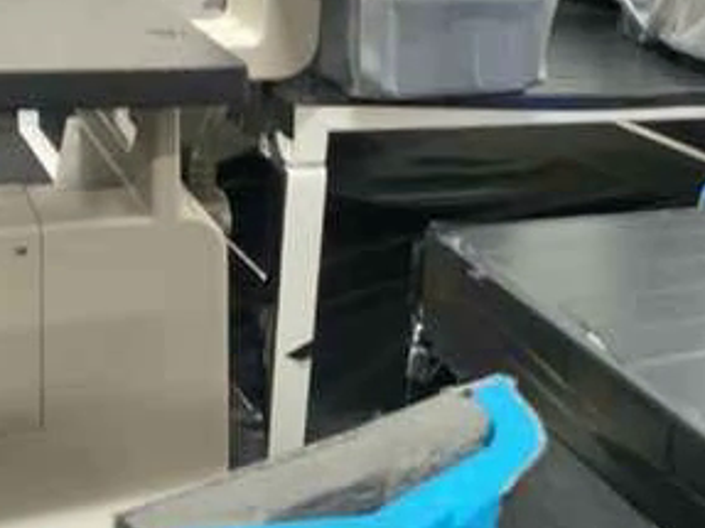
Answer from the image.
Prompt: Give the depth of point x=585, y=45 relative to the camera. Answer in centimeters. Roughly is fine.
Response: 54 cm

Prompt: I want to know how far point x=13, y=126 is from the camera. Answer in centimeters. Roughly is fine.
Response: 86 cm

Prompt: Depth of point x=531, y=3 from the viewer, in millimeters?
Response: 397 mm

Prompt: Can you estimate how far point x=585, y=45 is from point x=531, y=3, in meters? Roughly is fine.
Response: 0.16 m

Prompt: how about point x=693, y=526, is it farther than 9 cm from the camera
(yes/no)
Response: Yes

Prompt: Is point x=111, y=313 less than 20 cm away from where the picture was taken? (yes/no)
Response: No

